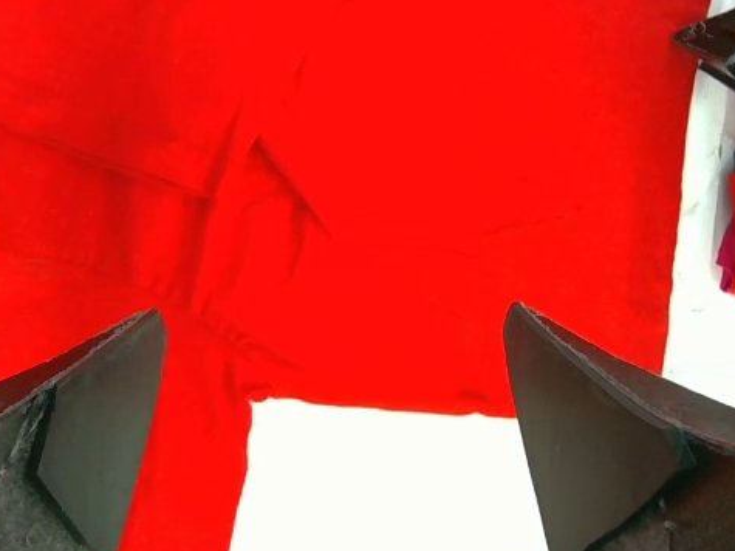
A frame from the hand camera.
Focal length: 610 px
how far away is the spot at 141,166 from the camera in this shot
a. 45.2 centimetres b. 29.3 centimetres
b. 29.3 centimetres
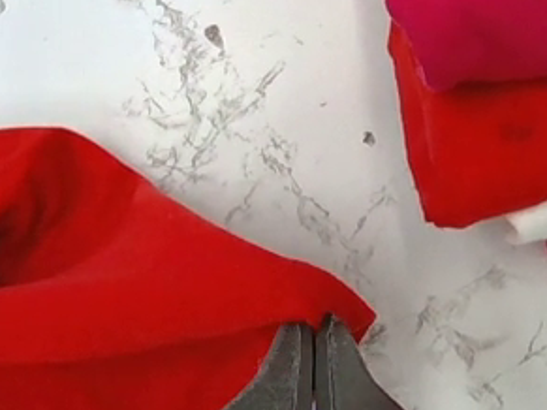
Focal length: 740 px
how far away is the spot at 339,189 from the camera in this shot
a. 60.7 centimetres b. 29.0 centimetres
b. 29.0 centimetres
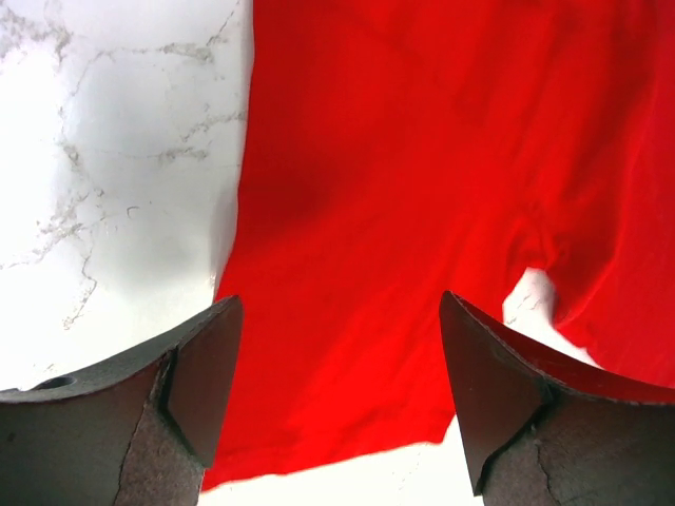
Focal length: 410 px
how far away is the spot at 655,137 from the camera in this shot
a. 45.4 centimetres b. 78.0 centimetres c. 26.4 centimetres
c. 26.4 centimetres
